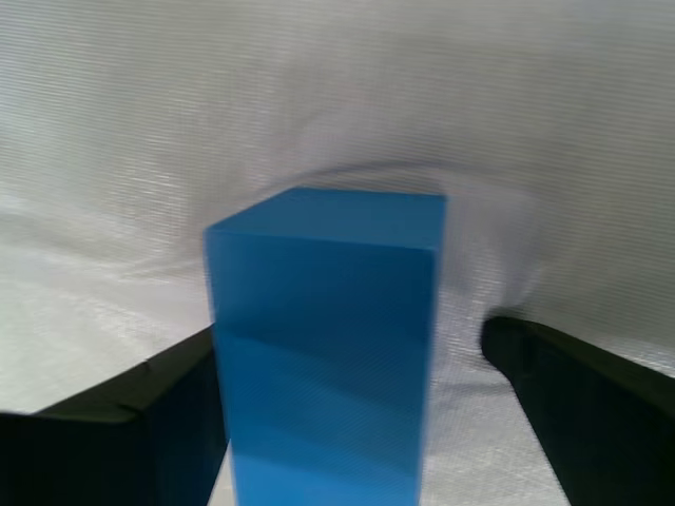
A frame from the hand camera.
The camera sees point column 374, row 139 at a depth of 97 millimeters.
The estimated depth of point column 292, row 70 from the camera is 96 millimeters.
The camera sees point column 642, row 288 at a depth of 93 millimeters.
